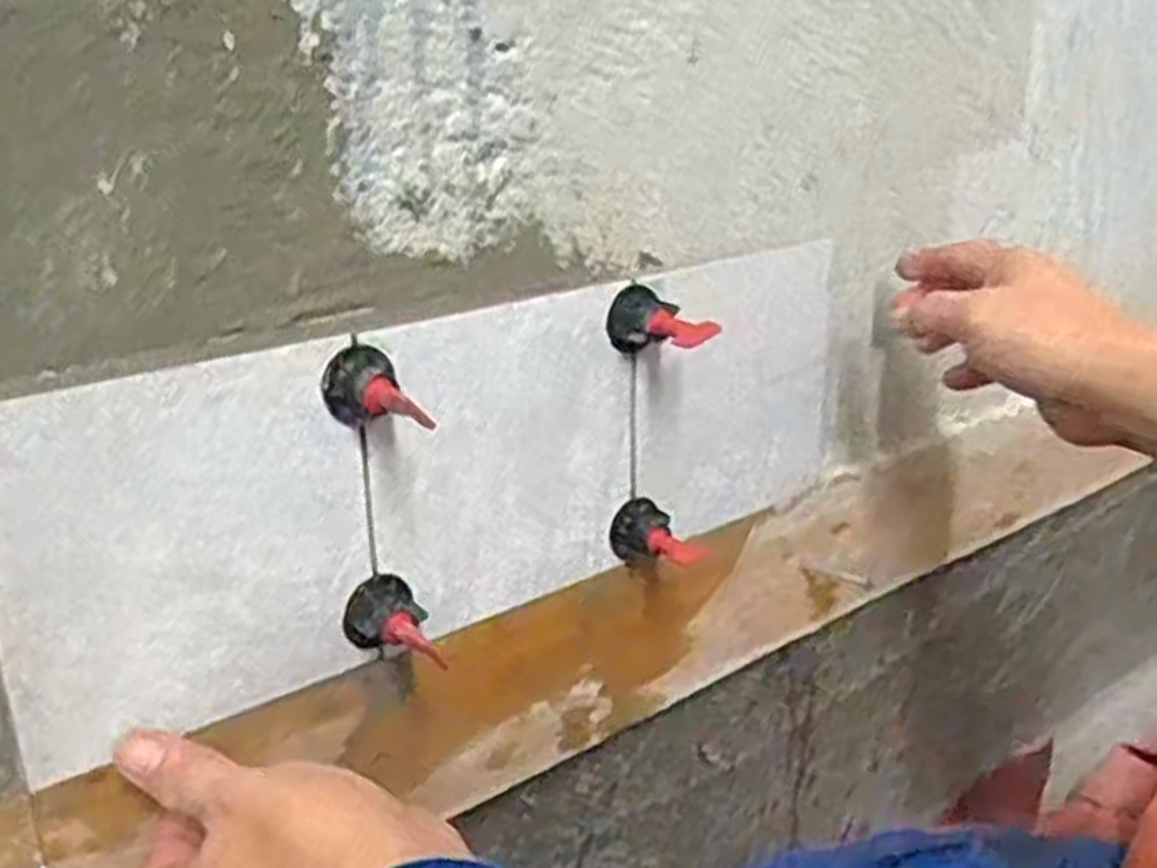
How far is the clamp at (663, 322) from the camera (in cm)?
49.1
